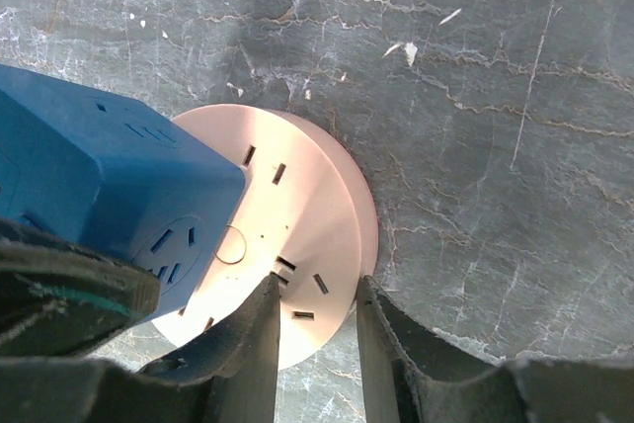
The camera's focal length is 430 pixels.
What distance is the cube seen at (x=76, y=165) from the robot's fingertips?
The gap is 0.084 m.
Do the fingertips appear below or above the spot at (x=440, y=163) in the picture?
In the picture, the fingertips are below the spot at (x=440, y=163).
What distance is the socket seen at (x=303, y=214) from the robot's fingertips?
The gap is 0.025 m.
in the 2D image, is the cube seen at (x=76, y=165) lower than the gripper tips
No.
